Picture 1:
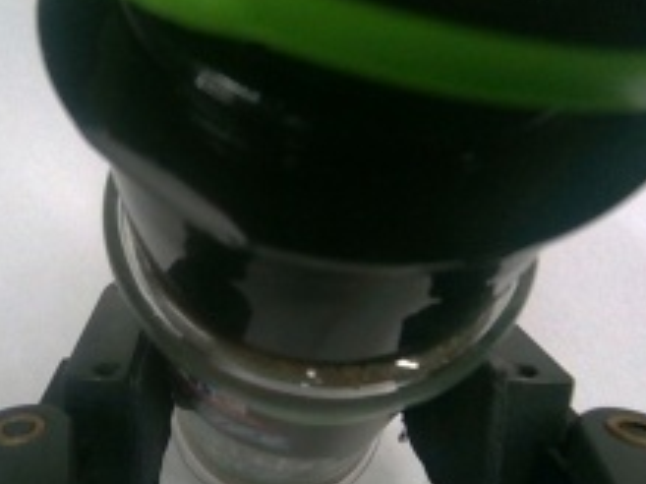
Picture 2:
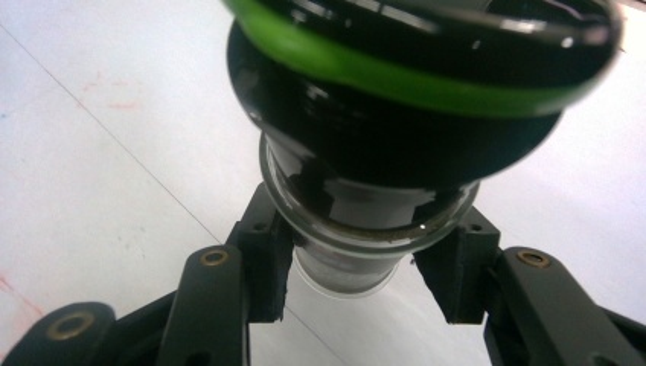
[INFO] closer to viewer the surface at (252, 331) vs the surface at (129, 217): the surface at (252, 331)
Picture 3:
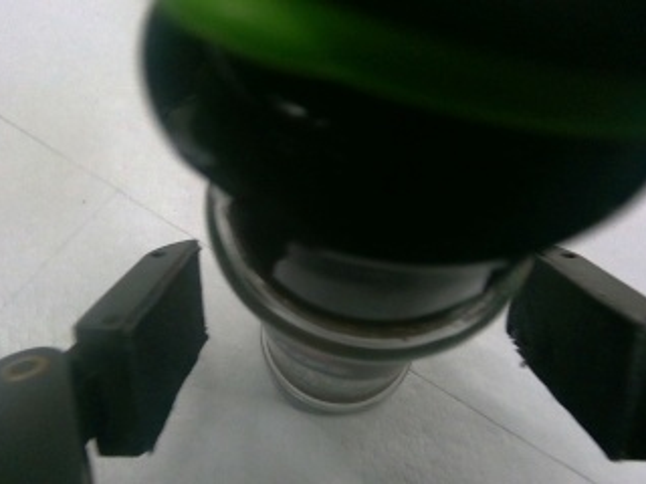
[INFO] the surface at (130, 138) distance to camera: 0.16 m
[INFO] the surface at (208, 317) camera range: 0.13 m
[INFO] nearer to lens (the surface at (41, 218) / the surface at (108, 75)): the surface at (41, 218)
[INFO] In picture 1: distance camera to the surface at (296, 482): 0.10 m
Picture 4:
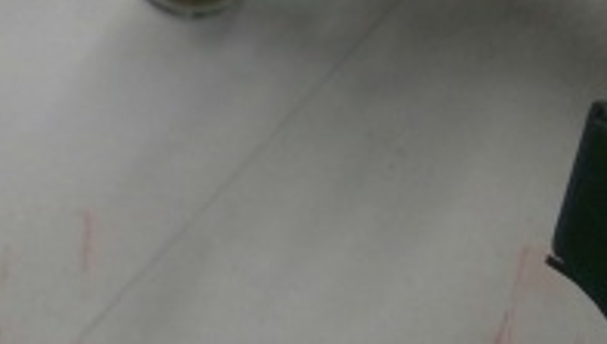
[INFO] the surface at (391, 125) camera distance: 0.24 m
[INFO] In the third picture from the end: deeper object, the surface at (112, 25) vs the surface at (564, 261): the surface at (112, 25)
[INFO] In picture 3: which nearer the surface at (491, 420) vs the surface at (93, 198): the surface at (491, 420)
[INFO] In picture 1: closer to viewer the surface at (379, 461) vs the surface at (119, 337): the surface at (119, 337)
